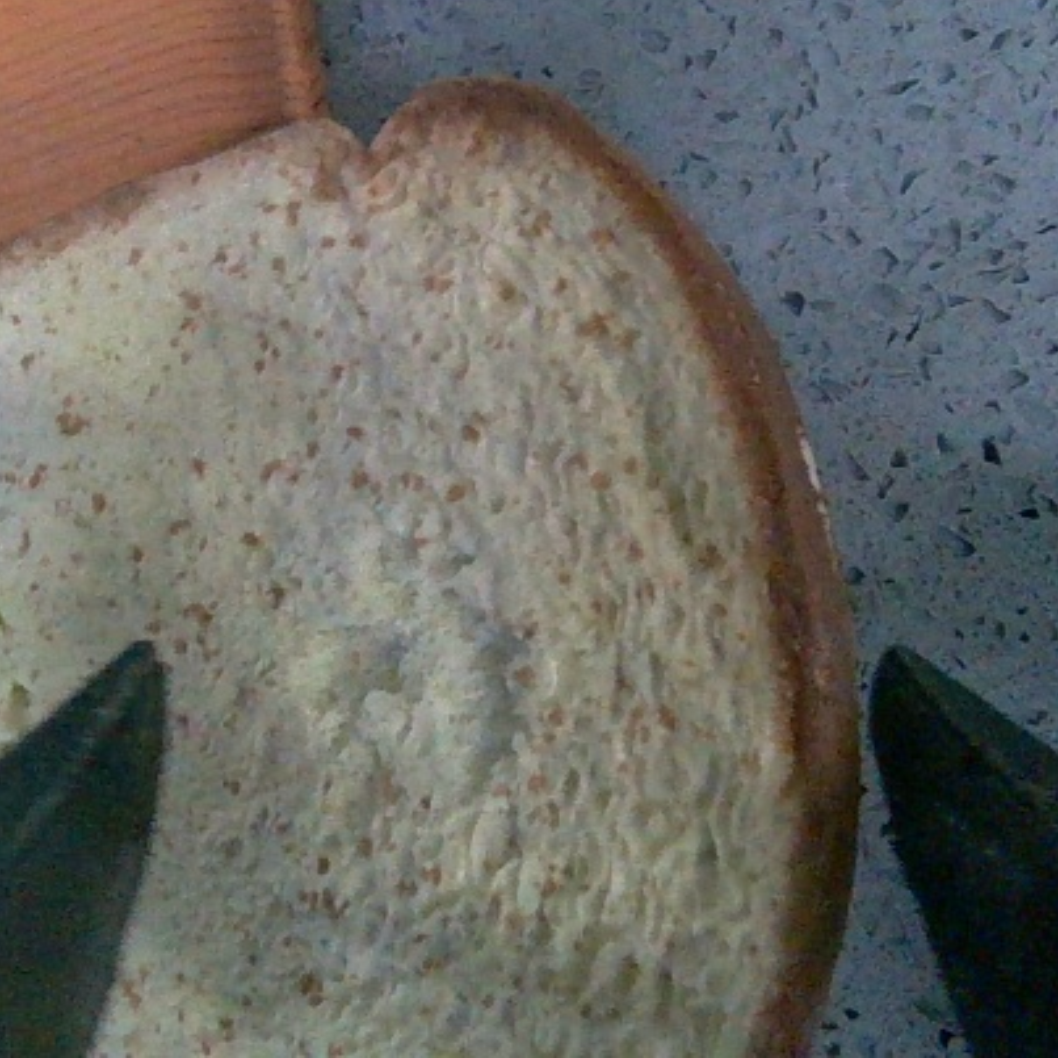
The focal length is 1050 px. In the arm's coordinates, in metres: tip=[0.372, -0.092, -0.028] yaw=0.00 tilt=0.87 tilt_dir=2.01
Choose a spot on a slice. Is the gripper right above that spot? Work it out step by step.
Slice: pixel (408, 429)
Where the gripper would land: (515, 674)
Gap right in the picture ~ -0.005 m
Gap up in the picture ~ 0.022 m
Picture right, in the arm's axes = (cos(yaw), sin(yaw)) = (cos(0.00), sin(0.00)) = (1.000, 0.000)
Picture up, in the arm's axes = (-sin(yaw), cos(yaw)) = (0.000, 1.000)
Move = gap right * picture right + gap up * picture up = -0.005 * (1.000, 0.000) + 0.022 * (0.000, 1.000) = (-0.005, 0.022) m
New position = tip + move = (0.372, -0.092) + (-0.005, 0.022) = (0.367, -0.070) m
Length of the move = sqrt((-0.005)**2 + 0.022**2) = 0.023 m
Lined up (within 0.02 m)? 0.023 >= 0.02, so no
